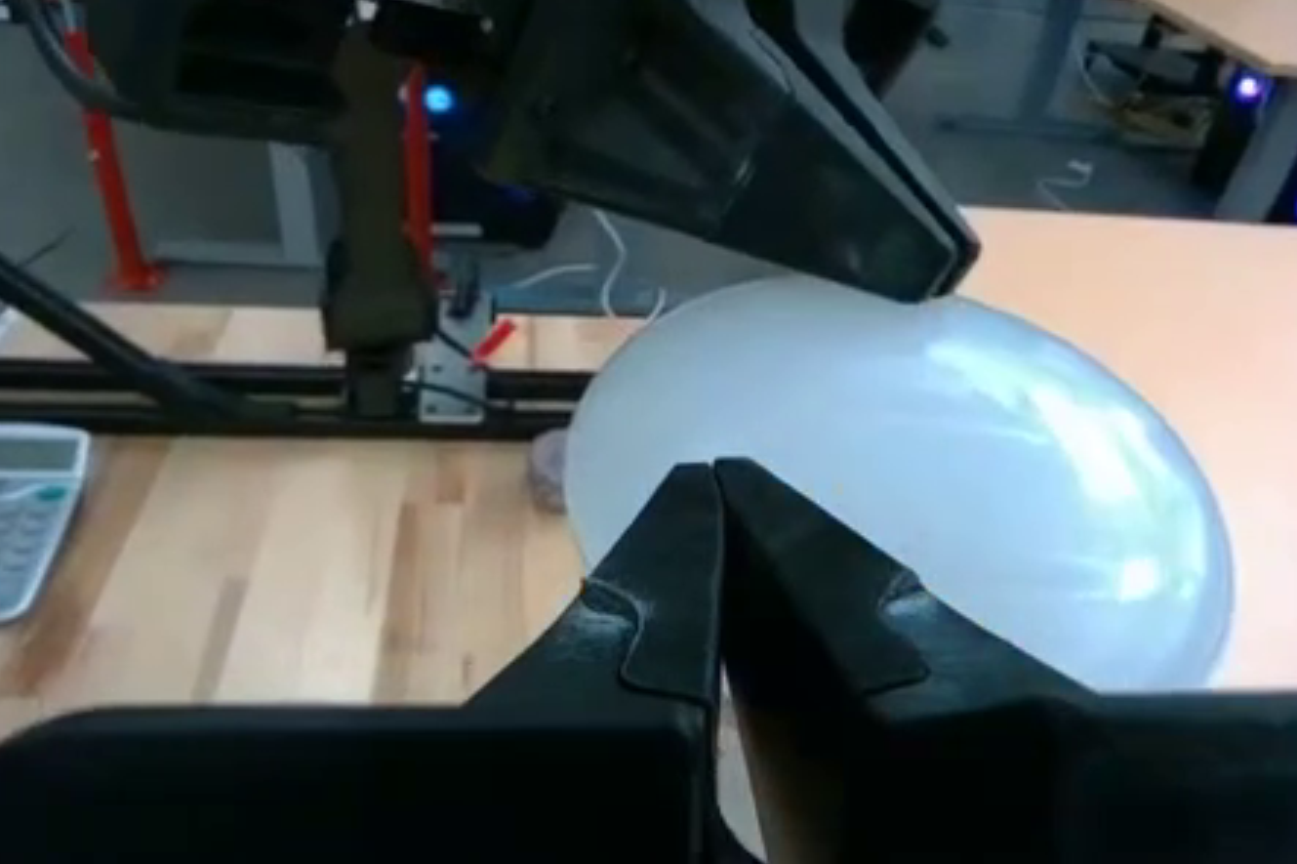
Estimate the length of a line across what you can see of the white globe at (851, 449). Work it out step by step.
Actual size ≈ 9.4 cm
Opposite edges: (594, 386), (1225, 542)
Size in the image = √((1225 − 594)² + (542 − 386)²) = 650 px
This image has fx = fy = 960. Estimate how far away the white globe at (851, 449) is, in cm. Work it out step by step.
Depth = focal length × actual size / size in the image = 960 × 9.4 / 650 = 13.9 cm
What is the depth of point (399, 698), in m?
0.585
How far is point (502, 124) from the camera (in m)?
0.156
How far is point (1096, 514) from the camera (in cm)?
13.1
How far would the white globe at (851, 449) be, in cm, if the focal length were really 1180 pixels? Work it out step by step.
Depth = focal length × actual size / size in the image = 1180 × 9.4 / 650 = 17.1 cm
